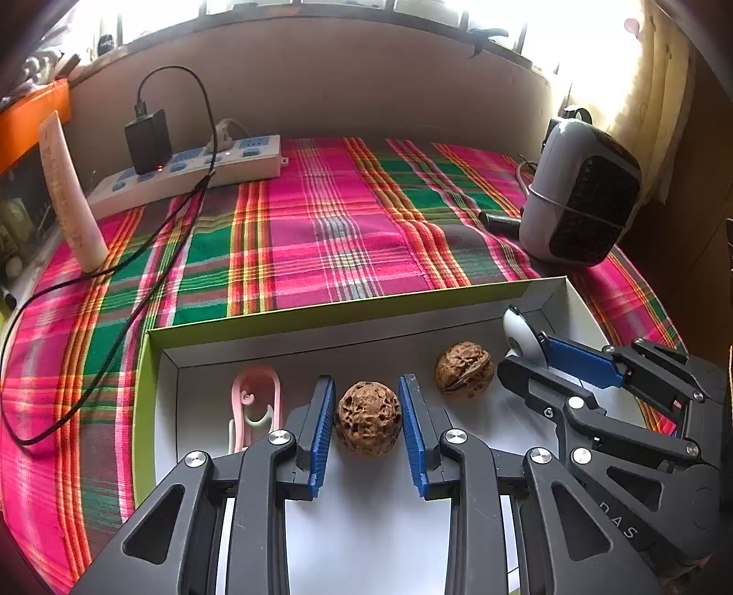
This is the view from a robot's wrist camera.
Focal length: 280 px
(1) Tell me how far into the scene the grey heater seen at (580, 197) sits, measured from the camera. Use centimeters.
Solution: About 15.6 centimeters.
(2) Find the distance between the white power strip seen at (193, 172) and the camera. Use centimeters.
Solution: About 21.8 centimeters.
(3) For this image, is the camera closer to the surface at (580, 365) or not, when compared with the surface at (195, 178)? Answer yes or no.
Solution: Yes.
(4) Given the surface at (364, 476) and the surface at (384, 174), return the one farther from the camera.
Solution: The surface at (384, 174).
